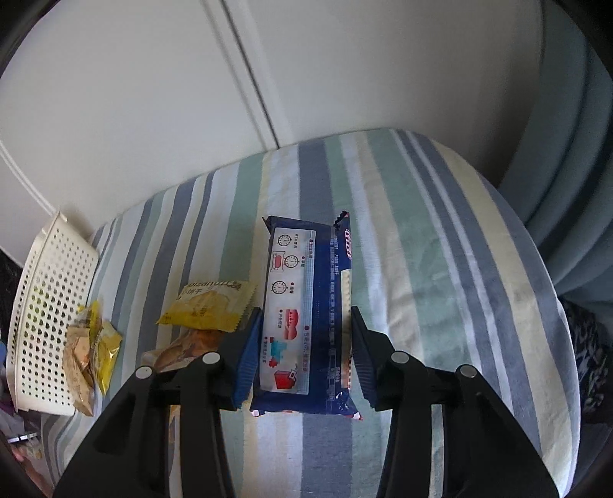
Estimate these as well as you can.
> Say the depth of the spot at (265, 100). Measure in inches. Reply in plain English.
Measured from the camera, the spot at (265, 100) is 7.8 in away.
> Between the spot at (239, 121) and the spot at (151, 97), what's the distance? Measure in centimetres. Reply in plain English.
The straight-line distance between the spot at (239, 121) and the spot at (151, 97) is 10.3 cm.
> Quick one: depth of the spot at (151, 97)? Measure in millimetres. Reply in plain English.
The spot at (151, 97) is at a depth of 164 mm.
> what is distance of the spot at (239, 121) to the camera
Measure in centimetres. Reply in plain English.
Looking through the camera, the spot at (239, 121) is about 21.2 cm away.
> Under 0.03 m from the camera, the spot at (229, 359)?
nope
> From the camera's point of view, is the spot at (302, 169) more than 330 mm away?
nope
